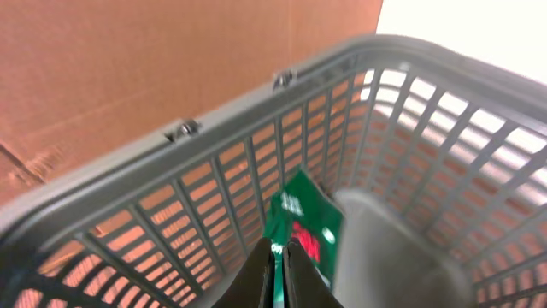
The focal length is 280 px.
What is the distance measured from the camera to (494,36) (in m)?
0.39

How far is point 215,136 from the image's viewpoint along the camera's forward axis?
0.22 metres

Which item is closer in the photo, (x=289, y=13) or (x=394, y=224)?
(x=289, y=13)

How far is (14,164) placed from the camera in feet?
0.94

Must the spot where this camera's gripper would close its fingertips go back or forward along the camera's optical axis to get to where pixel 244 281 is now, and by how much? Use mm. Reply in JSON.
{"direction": "back", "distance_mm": 31}

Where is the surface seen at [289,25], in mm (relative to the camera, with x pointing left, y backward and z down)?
(-20, -411, -192)

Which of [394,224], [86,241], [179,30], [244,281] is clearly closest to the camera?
[244,281]

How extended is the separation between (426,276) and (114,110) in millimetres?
454

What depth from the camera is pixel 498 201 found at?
0.29m

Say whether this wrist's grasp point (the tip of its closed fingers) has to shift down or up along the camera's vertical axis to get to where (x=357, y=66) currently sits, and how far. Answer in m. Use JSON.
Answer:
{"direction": "up", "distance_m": 0.128}

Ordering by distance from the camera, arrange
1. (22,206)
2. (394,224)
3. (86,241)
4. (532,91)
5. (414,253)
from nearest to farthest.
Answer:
(22,206)
(86,241)
(532,91)
(414,253)
(394,224)

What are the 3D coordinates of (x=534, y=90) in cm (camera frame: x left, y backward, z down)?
(-21.1, -22.4, -5.3)

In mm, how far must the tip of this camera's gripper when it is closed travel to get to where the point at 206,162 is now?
149

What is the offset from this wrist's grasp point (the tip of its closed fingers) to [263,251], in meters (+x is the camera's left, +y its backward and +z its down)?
(0.003, 0.013, -0.005)

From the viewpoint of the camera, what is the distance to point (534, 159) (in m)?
0.24

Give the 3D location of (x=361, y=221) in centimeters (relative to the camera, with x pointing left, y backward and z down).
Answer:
(-13.6, -43.6, 10.4)

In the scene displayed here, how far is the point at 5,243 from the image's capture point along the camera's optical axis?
0.15m

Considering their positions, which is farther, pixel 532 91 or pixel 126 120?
pixel 126 120

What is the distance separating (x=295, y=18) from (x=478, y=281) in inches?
17.06

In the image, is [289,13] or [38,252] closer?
[38,252]

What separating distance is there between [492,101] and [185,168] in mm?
271

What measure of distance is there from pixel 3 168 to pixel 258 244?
339 mm

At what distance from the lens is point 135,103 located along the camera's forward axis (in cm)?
33.2

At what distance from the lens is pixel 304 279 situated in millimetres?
65

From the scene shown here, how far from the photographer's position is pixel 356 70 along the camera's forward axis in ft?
0.98

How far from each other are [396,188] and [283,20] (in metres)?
0.29

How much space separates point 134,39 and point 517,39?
1.601 ft
